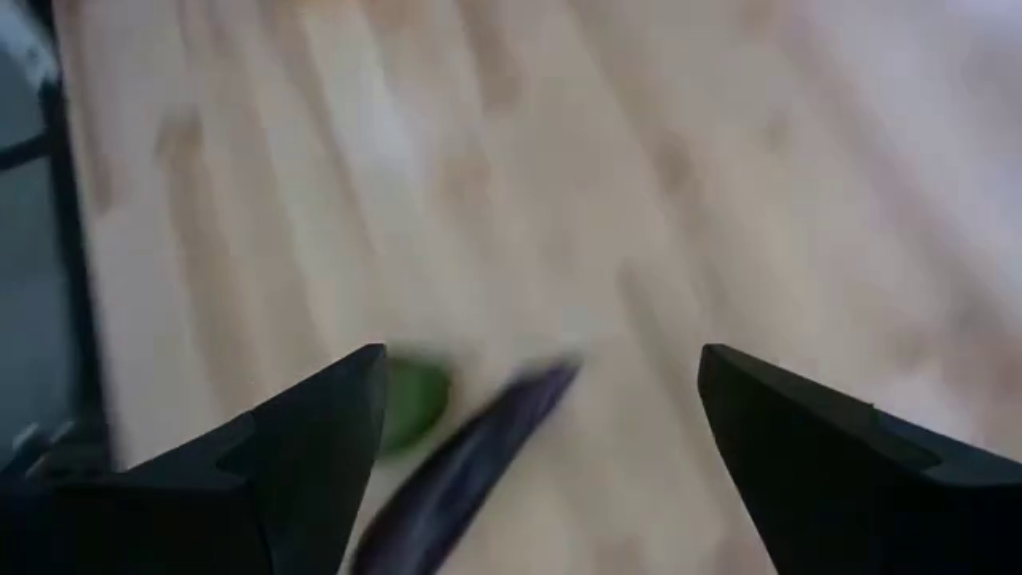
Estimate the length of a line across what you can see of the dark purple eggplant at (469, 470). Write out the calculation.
Physical span ≈ 3.2 cm
Edge pixels: (439, 449), (491, 486)
Apparent span = √((491 − 439)² + (486 − 449)²) = 64 px
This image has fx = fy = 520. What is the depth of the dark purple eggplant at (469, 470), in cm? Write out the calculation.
Depth = focal length × physical span ÷ apparent span = 520 × 3.2 ÷ 64 = 26.0 cm
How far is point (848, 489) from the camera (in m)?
0.068
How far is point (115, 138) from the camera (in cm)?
37.4
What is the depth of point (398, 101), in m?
0.353
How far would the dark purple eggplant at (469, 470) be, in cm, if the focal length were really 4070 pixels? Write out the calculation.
Depth = focal length × physical span ÷ apparent span = 4070 × 3.2 ÷ 64 = 203.5 cm
